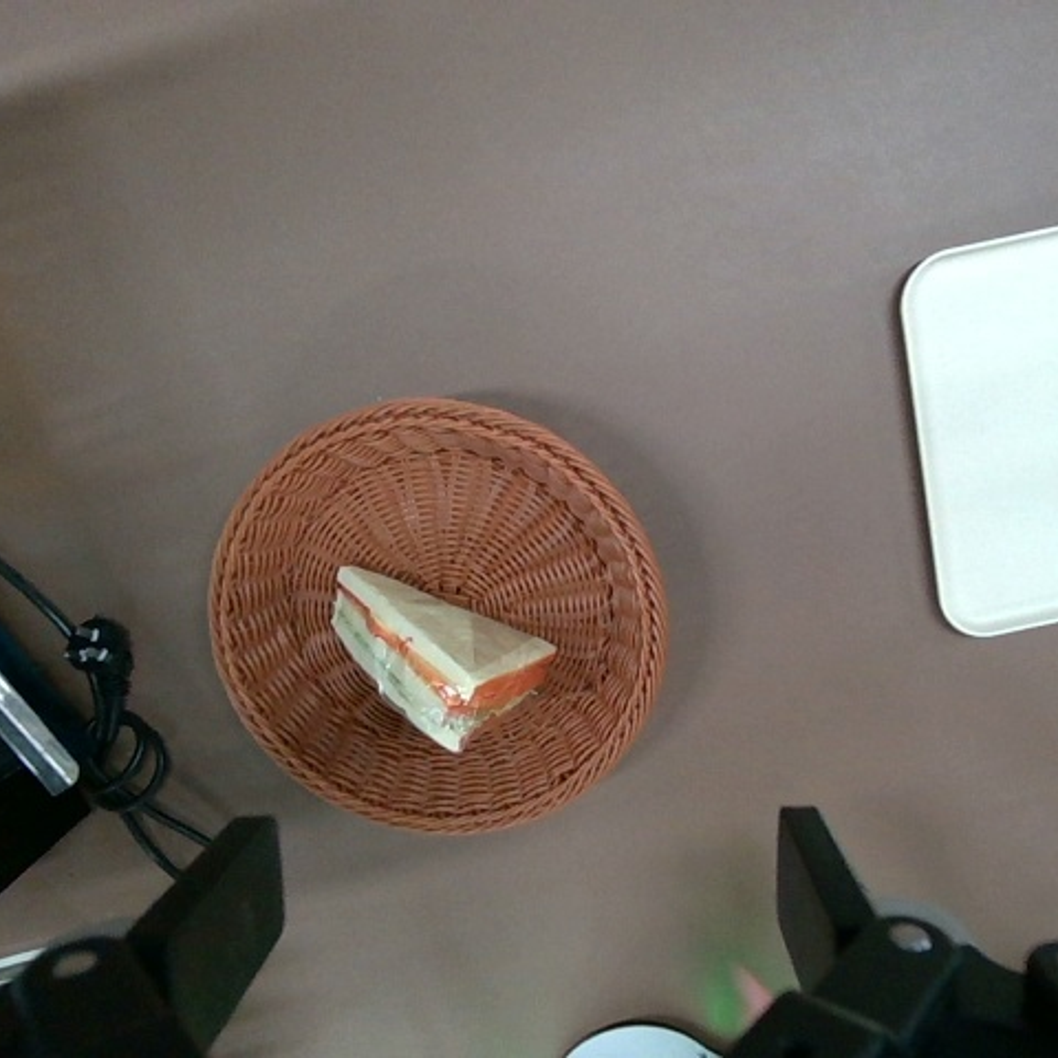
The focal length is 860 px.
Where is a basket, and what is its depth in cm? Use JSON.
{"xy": [450, 497], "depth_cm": 56.4}
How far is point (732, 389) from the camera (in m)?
0.568
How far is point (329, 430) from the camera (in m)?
0.514
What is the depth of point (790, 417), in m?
0.574
